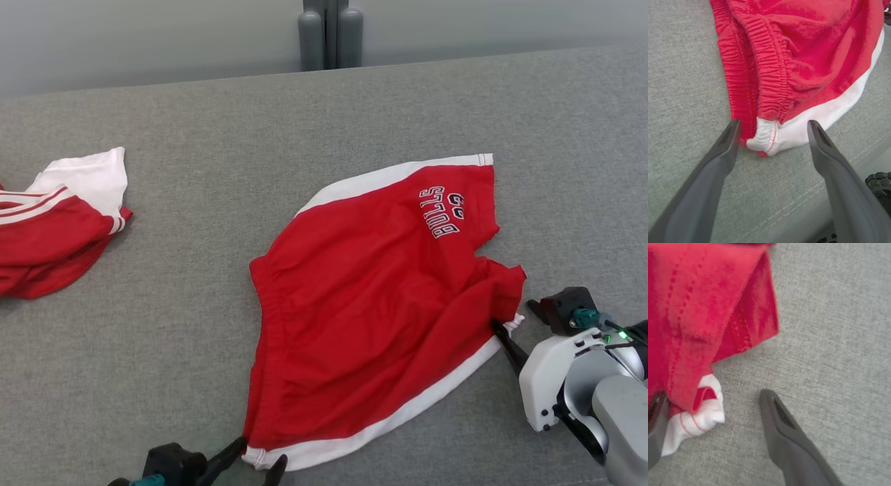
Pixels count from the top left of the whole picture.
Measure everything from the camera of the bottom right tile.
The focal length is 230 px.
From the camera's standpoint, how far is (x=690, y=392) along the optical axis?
76mm

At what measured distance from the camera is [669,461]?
0.08m

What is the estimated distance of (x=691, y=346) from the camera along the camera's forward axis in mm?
69

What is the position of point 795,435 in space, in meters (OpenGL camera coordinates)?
(0.008, -0.024, -0.083)

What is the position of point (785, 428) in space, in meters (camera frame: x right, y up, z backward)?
(0.006, -0.023, -0.086)

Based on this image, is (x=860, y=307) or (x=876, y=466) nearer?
(x=876, y=466)

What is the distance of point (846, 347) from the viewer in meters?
0.13

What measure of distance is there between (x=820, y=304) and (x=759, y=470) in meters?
0.09

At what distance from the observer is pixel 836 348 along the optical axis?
0.13m

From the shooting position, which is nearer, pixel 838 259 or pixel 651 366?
pixel 651 366

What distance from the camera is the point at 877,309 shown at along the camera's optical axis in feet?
0.48

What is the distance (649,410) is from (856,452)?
8.6 centimetres

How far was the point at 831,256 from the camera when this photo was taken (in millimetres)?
155

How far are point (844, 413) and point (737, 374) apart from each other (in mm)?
49

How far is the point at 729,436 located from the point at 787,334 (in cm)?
5.6

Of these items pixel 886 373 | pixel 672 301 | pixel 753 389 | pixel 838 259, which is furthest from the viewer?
pixel 838 259

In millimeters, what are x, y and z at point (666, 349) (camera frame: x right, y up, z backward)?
(-33, 5, -72)

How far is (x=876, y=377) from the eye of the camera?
12.6 cm

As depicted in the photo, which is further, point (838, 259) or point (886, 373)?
point (838, 259)

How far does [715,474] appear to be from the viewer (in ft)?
0.28

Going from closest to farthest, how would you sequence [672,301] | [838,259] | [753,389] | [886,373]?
[672,301] < [753,389] < [886,373] < [838,259]

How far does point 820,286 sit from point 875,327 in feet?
0.12

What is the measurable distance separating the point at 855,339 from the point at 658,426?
10.3cm
